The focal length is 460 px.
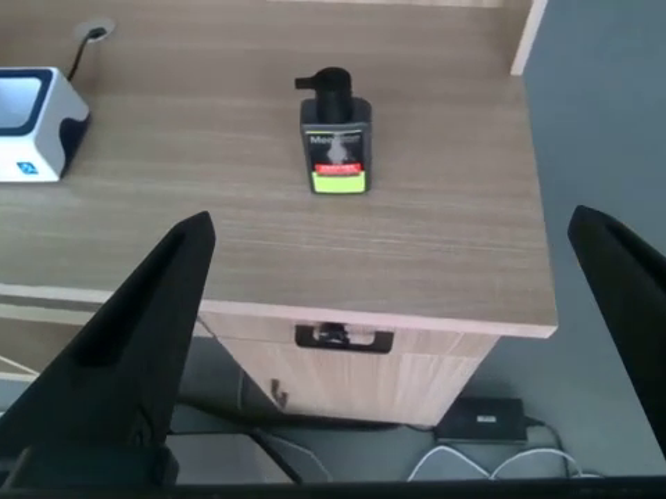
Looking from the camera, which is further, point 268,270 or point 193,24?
point 193,24

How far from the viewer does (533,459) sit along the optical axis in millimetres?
1000

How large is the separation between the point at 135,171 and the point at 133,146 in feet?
0.133

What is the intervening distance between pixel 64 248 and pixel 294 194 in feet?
0.794

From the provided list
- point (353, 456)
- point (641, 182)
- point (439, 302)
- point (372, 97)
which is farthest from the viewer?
point (641, 182)

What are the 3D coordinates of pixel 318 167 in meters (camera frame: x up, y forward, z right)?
(0.082, 0.449, -0.014)

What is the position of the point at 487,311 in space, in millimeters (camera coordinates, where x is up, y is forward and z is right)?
(-58, 418, 146)

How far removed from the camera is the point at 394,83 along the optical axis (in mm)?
579

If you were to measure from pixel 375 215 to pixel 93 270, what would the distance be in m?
0.289

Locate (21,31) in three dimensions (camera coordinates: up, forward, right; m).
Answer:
(0.320, 0.678, -0.455)

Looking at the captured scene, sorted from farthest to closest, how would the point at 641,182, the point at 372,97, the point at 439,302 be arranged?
1. the point at 641,182
2. the point at 372,97
3. the point at 439,302

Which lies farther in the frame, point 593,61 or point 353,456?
point 593,61

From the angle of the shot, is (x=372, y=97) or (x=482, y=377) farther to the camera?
(x=482, y=377)

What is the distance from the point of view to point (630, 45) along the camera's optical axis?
1671mm

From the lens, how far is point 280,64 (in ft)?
1.994

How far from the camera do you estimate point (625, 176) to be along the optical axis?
140.1cm

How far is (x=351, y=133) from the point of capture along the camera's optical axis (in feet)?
1.337

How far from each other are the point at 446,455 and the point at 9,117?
3.322 feet

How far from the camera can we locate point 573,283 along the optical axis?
121.9 centimetres

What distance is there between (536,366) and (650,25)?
5.024ft

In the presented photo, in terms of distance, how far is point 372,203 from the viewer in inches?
19.10

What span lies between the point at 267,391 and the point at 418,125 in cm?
52.8

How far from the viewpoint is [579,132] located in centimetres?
148.4
